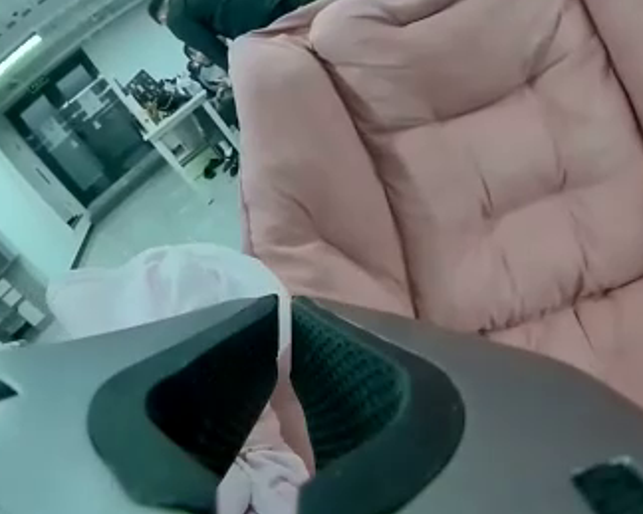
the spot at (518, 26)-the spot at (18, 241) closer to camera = spot at (518, 26)
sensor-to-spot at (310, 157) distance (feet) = 1
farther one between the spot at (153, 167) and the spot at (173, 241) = spot at (153, 167)
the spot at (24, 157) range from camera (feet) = 10
